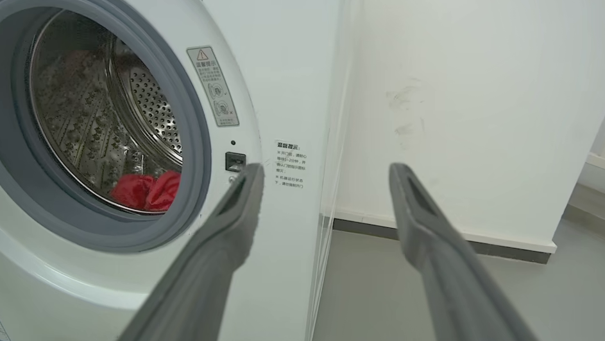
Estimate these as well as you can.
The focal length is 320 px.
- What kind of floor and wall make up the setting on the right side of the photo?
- A plain grey floor meets a white wall or panel with a dark strip along its base.
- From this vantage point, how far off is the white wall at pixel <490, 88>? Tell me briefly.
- The distance from the camera to the white wall at pixel <490, 88> is 79.0 cm.
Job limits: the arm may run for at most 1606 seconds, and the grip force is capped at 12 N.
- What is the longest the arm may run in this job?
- 1606 seconds
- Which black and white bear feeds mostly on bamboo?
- The giant panda
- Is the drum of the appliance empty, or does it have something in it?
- It has something in it
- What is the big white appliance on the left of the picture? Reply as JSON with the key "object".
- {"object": "washing machine"}
